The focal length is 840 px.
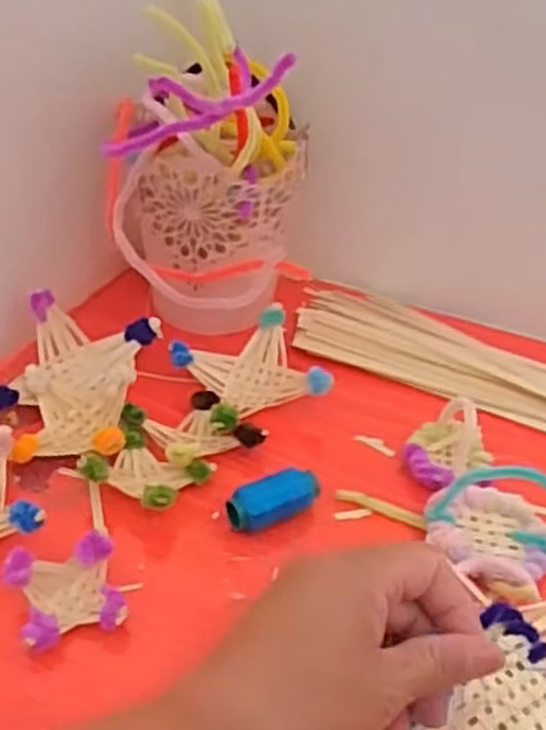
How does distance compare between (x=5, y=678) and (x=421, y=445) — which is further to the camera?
(x=421, y=445)

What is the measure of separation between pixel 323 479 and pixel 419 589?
0.666 feet

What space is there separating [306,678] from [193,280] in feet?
1.188

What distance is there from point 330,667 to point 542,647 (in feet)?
0.497

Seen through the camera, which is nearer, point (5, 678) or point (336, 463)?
point (5, 678)

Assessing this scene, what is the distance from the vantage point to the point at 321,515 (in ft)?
1.641

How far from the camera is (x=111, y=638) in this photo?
1.397ft

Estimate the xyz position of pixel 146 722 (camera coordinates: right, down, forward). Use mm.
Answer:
(-42, 119, 270)

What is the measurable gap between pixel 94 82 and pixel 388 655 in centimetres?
47.3

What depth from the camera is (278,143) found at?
0.569 meters

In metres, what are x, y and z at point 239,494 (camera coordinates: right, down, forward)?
(-0.019, 0.073, 0.473)

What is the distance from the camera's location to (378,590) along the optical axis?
306mm

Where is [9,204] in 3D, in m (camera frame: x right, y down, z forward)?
(-0.184, -0.112, 0.589)

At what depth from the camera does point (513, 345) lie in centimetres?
64.6

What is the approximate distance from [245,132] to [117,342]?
163mm

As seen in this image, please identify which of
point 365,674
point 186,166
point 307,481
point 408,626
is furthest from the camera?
point 186,166

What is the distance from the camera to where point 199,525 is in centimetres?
48.9

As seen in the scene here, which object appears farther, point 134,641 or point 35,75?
point 35,75

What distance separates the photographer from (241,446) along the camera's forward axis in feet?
1.729

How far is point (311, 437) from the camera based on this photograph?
0.549m

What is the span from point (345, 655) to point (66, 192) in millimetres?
437

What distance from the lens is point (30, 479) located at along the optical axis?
0.500 metres

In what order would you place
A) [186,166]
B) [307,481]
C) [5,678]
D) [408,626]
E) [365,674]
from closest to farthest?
1. [365,674]
2. [408,626]
3. [5,678]
4. [307,481]
5. [186,166]
